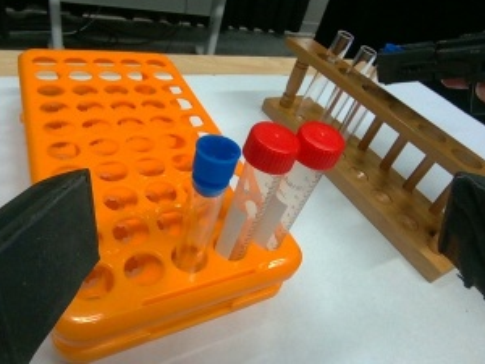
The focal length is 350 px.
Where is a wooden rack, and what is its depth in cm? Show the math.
Position in the image: (383, 191)
Edges: (343, 192), (405, 105)
Size in pixels = sqrt((405 - 343)^2 + (192 - 105)^2) = 107 px
Real size ≈ 8.9 cm
Distance from the camera = focal length * real size / size in pixels = 350 * 8.9 / 107 = 29.1 cm
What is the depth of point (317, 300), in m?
0.228
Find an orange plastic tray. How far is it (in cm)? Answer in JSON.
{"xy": [117, 118], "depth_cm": 24.0}
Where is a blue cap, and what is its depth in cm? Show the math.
Position in the image: (219, 151)
Edges: (210, 197), (220, 136)
Size in pixels = sqrt((220 - 210)^2 + (197 - 136)^2) = 62 px
Real size ≈ 2.3 cm
Distance from the camera = focal length * real size / size in pixels = 350 * 2.3 / 62 = 13.0 cm
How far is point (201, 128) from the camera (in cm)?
25.6
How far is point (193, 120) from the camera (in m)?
0.323
